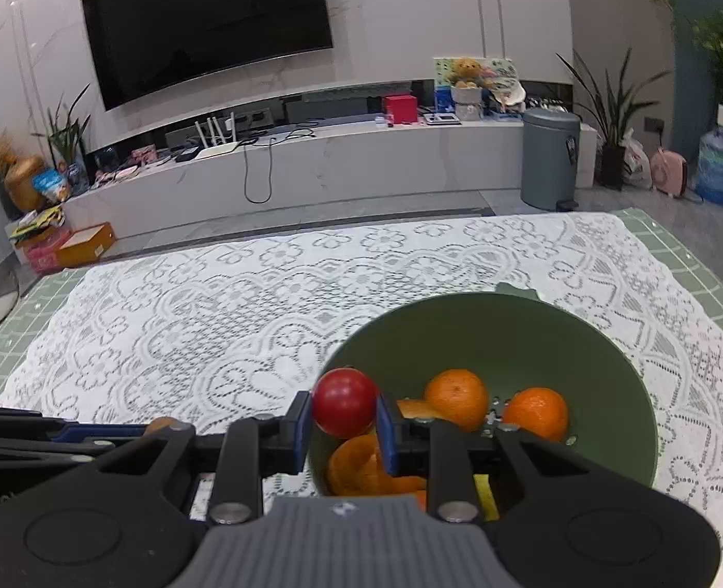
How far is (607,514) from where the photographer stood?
0.048 metres

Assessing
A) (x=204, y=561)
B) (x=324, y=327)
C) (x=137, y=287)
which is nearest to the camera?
(x=204, y=561)

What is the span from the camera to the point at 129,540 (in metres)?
0.040

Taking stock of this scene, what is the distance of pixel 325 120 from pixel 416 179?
57.0cm

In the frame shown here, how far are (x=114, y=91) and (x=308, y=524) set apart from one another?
7.269 feet

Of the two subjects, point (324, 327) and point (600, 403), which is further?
point (324, 327)

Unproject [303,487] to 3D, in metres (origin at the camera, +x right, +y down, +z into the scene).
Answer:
(-0.039, 0.135, 0.245)

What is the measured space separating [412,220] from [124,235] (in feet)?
4.992

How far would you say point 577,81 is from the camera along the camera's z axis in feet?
5.152

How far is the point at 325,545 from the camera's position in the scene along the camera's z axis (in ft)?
0.150

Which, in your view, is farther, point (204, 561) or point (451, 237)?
point (451, 237)

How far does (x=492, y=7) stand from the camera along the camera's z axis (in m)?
1.403

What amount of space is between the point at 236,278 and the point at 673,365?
1.684ft

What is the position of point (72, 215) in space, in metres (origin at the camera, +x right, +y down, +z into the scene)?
(-1.635, -0.468, 1.727)

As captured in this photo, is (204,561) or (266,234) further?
(266,234)

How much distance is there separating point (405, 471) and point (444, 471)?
2.9cm

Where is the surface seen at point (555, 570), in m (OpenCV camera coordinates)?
(0.028, 0.038, 0.039)

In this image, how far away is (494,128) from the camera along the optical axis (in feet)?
5.031

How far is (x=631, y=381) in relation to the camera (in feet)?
0.616

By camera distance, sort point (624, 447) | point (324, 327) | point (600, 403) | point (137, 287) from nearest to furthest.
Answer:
point (624, 447), point (600, 403), point (324, 327), point (137, 287)

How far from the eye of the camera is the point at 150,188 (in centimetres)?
167.0

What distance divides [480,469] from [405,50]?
1.905 m

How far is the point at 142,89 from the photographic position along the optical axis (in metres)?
1.524
